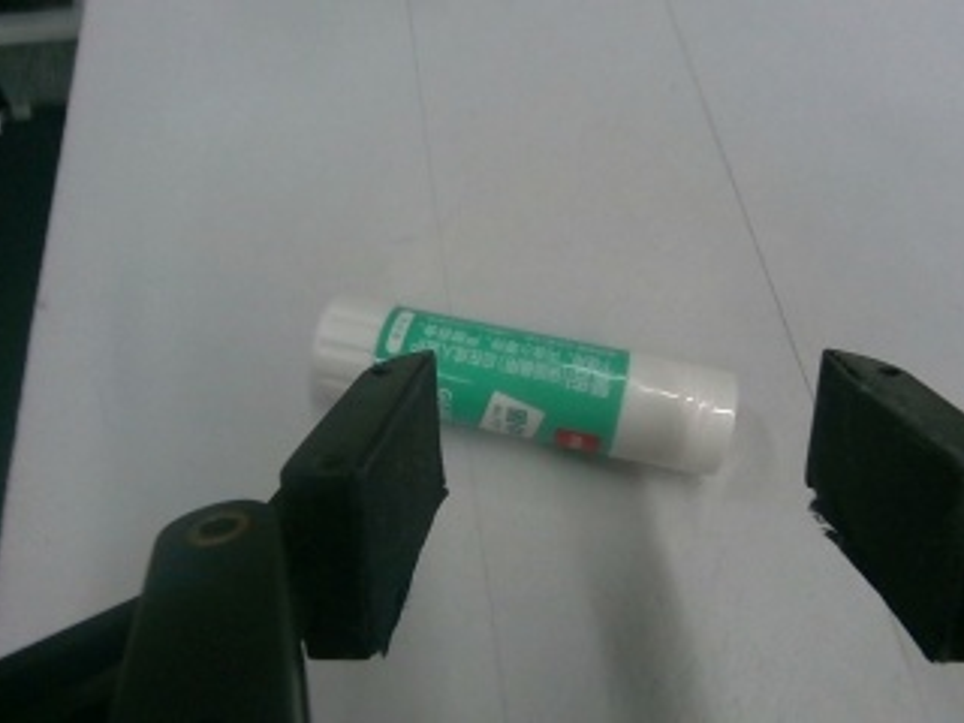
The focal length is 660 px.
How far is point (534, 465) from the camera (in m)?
0.164
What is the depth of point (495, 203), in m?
0.197
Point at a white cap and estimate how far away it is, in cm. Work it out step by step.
Pixel: (350, 326)
Edges: (328, 399), (360, 299)
Apparent size = √((360 − 328)² + (399 − 299)²) = 105 px
Real size ≈ 2.5 cm
Depth = focal length × real size / apparent size = 660 × 2.5 / 105 = 15.7 cm
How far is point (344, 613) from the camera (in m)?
0.070
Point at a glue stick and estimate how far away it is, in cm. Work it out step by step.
Pixel: (588, 399)
Edges: (315, 340), (730, 428)
Apparent size = √((730 − 315)² + (428 − 340)²) = 424 px
Real size ≈ 9.5 cm
Depth = focal length × real size / apparent size = 660 × 9.5 / 424 = 14.8 cm
